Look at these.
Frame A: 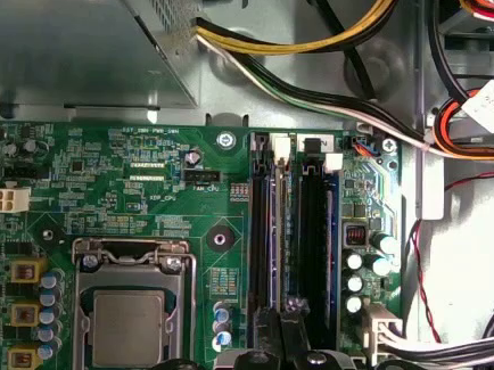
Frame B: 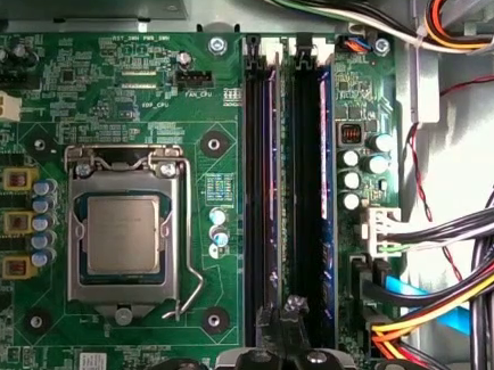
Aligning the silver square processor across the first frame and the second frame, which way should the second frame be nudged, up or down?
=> down
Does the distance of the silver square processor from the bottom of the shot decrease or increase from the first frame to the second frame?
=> increase
